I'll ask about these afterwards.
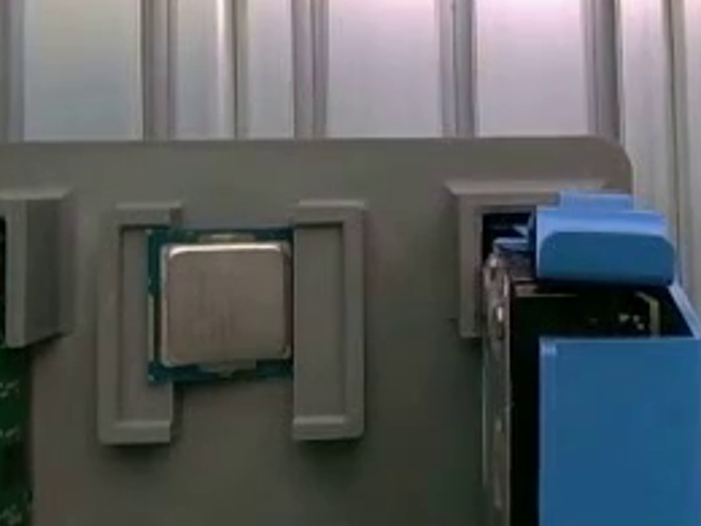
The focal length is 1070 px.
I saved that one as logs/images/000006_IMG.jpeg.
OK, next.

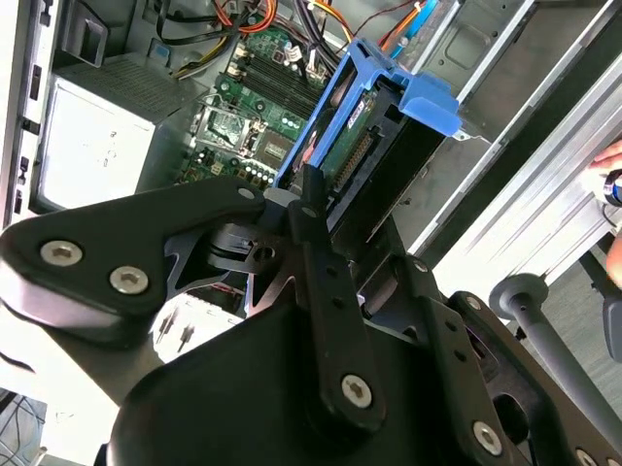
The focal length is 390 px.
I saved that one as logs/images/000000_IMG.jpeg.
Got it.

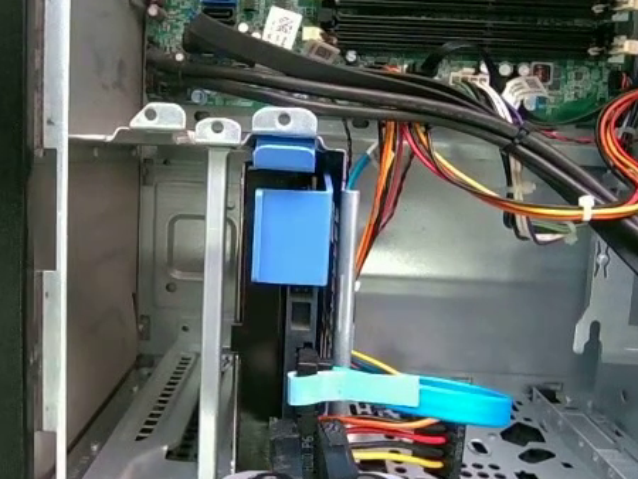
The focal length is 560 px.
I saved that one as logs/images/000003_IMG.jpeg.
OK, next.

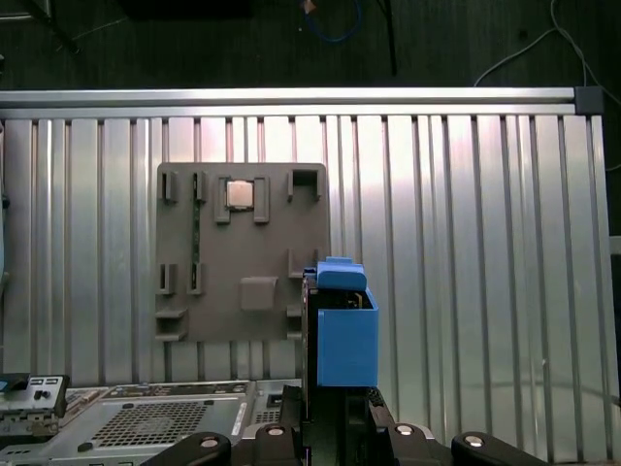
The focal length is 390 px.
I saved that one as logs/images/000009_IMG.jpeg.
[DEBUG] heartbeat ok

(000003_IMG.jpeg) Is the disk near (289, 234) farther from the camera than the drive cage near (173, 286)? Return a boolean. false
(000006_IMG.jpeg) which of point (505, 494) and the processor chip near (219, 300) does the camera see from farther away the processor chip near (219, 300)
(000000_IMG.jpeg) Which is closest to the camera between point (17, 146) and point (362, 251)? point (362, 251)
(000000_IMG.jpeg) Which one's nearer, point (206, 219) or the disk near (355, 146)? point (206, 219)
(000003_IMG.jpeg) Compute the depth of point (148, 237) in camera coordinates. approx. 30.2 cm
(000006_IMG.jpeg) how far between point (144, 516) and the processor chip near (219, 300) approx. 6.0 cm
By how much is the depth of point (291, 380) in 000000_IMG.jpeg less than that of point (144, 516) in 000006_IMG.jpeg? 22.2 cm
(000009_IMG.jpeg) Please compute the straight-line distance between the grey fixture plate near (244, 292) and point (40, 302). approx. 29.7 cm
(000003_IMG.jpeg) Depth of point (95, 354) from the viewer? approx. 23.1 cm
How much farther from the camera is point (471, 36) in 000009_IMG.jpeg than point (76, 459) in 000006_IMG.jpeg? 108.5 cm
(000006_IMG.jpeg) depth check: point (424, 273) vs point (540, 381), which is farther point (424, 273)
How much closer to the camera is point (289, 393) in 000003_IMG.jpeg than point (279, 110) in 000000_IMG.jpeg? 27.7 cm
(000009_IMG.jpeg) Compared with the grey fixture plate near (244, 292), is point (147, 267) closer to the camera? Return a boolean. false
